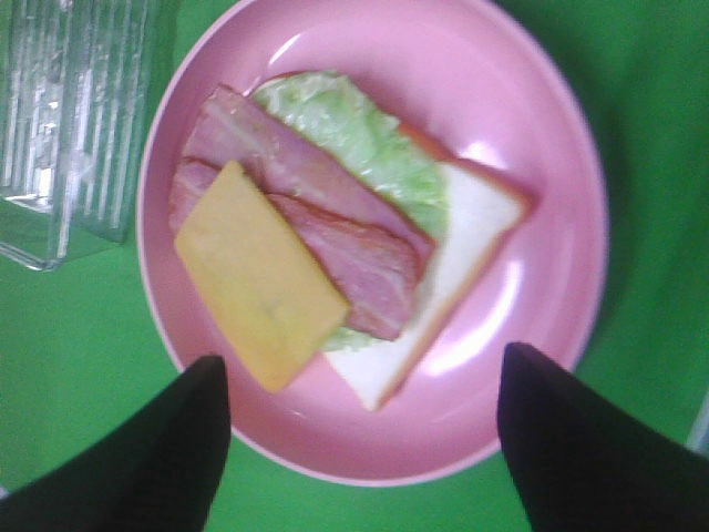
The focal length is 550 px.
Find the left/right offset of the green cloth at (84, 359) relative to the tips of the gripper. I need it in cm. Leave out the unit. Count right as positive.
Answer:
-16.6
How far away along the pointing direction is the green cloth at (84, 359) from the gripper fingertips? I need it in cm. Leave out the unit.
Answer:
20.5
